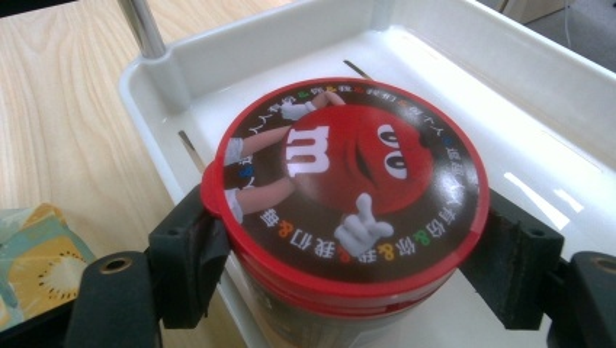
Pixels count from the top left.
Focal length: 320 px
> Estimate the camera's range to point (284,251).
6.3 cm
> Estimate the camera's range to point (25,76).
26.2 cm
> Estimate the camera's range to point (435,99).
20.0 cm
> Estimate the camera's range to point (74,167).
21.0 cm
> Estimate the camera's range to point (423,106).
8.7 cm
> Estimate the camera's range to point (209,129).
19.0 cm
